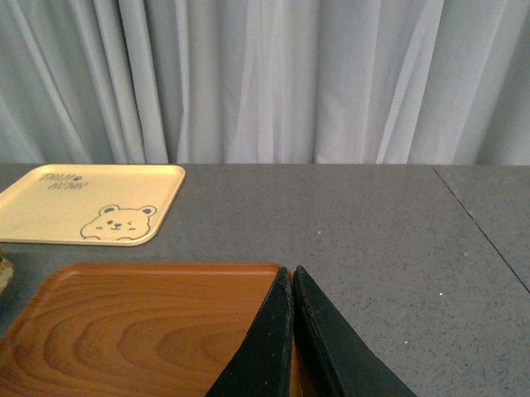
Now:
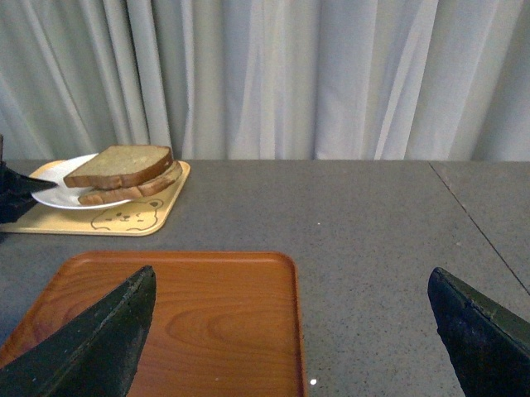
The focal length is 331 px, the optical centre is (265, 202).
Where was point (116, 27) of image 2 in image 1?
[107, 26]
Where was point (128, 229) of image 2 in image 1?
[119, 238]
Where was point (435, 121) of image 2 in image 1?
[439, 125]
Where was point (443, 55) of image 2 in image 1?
[448, 56]
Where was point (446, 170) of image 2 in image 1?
[451, 175]
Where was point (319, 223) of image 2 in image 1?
[319, 232]
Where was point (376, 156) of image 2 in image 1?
[378, 160]
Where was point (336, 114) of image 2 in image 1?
[337, 117]
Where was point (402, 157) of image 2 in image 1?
[405, 161]
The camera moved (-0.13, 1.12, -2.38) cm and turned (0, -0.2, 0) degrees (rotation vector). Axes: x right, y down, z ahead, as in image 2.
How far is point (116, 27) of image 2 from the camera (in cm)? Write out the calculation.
Same point in image 1: (107, 26)
Lens distortion: small
Corrected for the turn = (107, 26) rotated by (0, 0.2, 0) degrees = (108, 26)
Shift in x = 108 - 116 = -8 px, too small to triangulate
Estimated depth ≈ 55.1 cm
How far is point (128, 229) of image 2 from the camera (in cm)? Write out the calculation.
Same point in image 1: (119, 238)
Lens distortion: small
Corrected for the turn = (119, 238) rotated by (0, 0.2, 0) degrees = (120, 238)
Shift in y = 238 - 229 = 9 px, too small to triangulate
Estimated depth ≈ 50.6 cm
